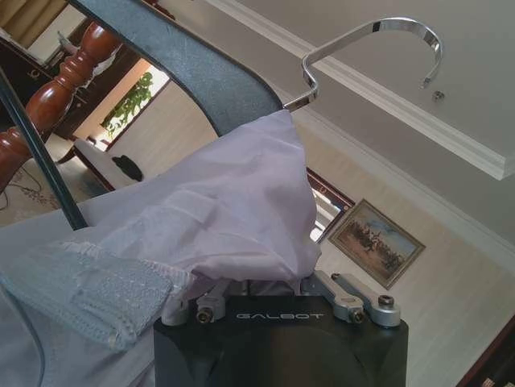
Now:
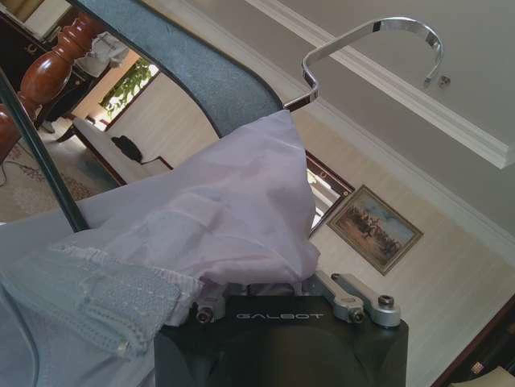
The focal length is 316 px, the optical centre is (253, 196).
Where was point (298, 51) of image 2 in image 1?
[295, 69]
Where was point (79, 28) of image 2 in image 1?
[80, 58]
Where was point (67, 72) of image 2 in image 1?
[68, 100]
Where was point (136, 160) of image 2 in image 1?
[136, 179]
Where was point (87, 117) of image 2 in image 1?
[88, 138]
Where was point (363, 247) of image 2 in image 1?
[365, 262]
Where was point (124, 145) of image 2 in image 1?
[124, 164]
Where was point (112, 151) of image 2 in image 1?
[112, 170]
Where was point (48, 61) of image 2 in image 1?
[50, 90]
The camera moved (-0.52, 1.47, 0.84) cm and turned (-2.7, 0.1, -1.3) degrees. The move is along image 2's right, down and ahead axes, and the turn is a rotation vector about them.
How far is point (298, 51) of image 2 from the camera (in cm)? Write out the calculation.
In image 1: (295, 69)
Lens distortion: small
Corrected for the turn = (295, 69) rotated by (2.7, -0.1, 1.3) degrees = (298, 52)
Disparity in y = 52 - 51 = 1 px, too small to triangulate
Depth by eye ≈ 322.9 cm
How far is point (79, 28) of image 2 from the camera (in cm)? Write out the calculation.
In image 1: (80, 58)
Lens distortion: small
Corrected for the turn = (80, 58) rotated by (2.7, -0.1, 1.3) degrees = (79, 36)
Disparity in y = 36 - 28 = 8 px, too small to triangulate
Depth by eye ≈ 78.1 cm
